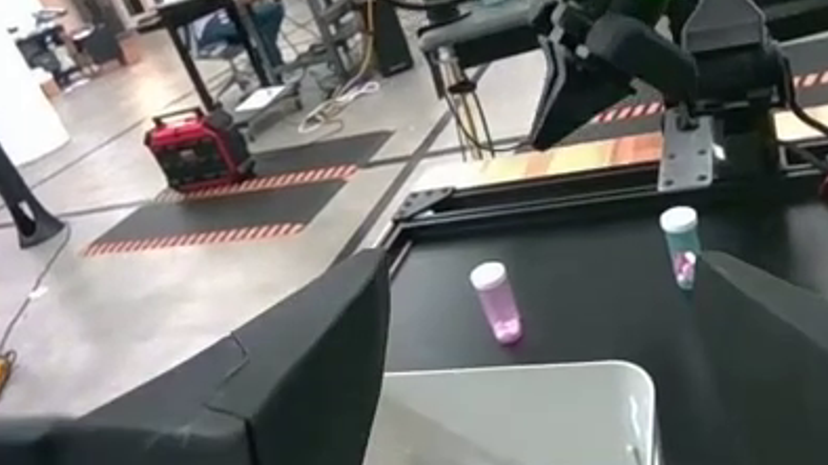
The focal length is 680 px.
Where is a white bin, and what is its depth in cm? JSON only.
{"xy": [511, 447], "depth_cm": 41.0}
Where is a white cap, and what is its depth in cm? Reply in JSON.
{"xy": [488, 276], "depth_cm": 53.3}
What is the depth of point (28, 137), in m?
4.551
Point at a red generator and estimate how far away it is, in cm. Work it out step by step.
Position in the image: (194, 142)
Edge pixels: (157, 157), (241, 140)
Size in pixels = sqrt((241 - 157)^2 + (157 - 140)^2) = 86 px
Physical size ≈ 46.8 cm
Depth = focal length * physical size / size in pixels = 680 * 46.8 / 86 = 370.0 cm
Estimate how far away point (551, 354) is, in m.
0.522
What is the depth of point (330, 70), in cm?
439.7
